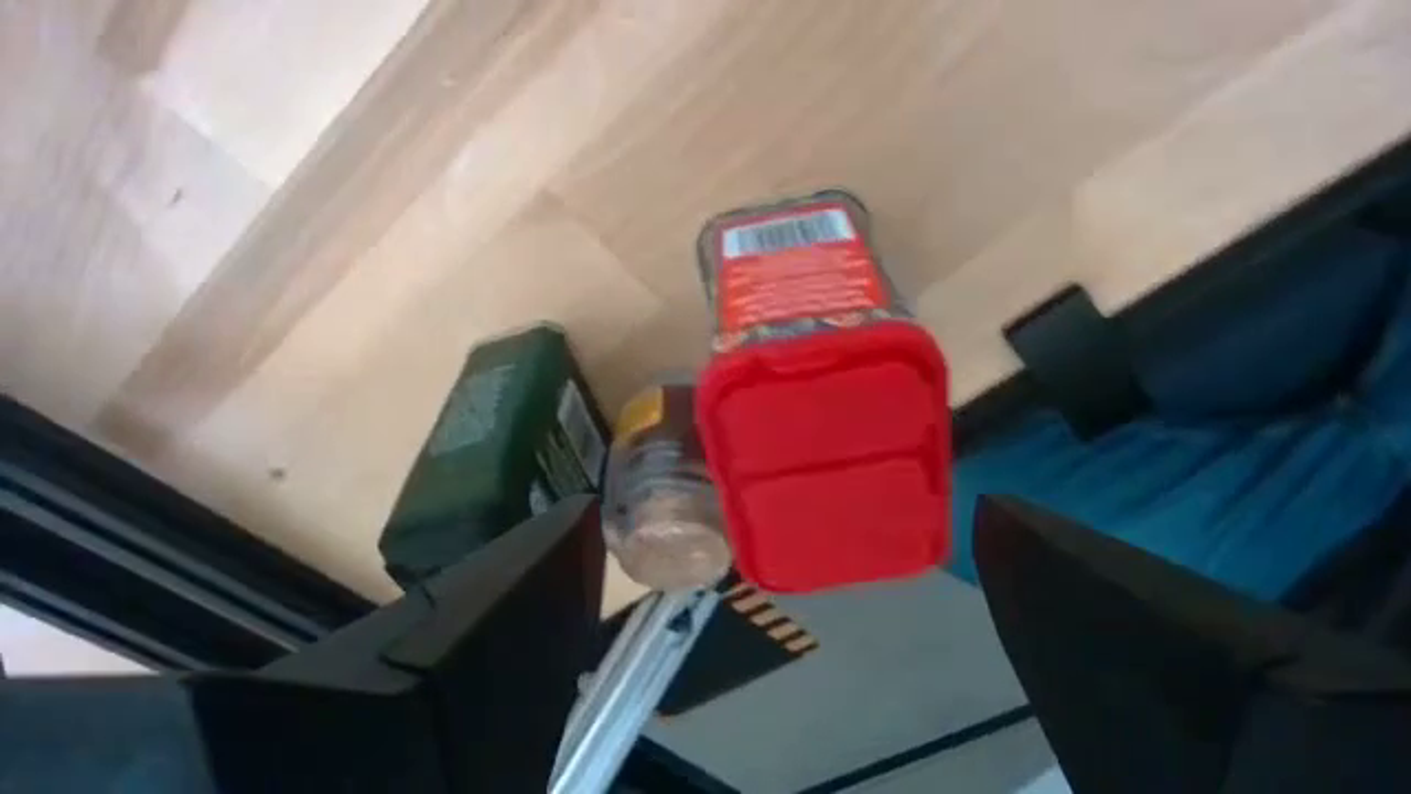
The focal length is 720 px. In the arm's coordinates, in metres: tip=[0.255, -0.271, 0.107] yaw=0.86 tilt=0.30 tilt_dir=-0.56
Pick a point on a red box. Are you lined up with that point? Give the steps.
Red box: at (823, 431)
Where the gripper would land: (758, 407)
Gap right in the picture ≈ 0.013 m
Gap up in the picture ≈ -0.006 m
Picture right, in the arm's axes = (cos(yaw), sin(yaw)) = (cos(0.86), sin(0.86)) = (0.652, 0.758)
Picture up, in the arm's axes = (-sin(yaw), cos(yaw)) = (-0.758, 0.652)
Move = gap right * picture right + gap up * picture up = 0.013 * (0.652, 0.758) + (-0.006) * (-0.758, 0.652) = (0.013, 0.006) m
Goal = tip + move = (0.255, -0.271) + (0.013, 0.006) = (0.268, -0.265) m
Distance to move = sqrt(0.013^2 + 0.006^2) = 0.014 m
Lined up (within 0.02 m)? 0.014 < 0.02, so yes
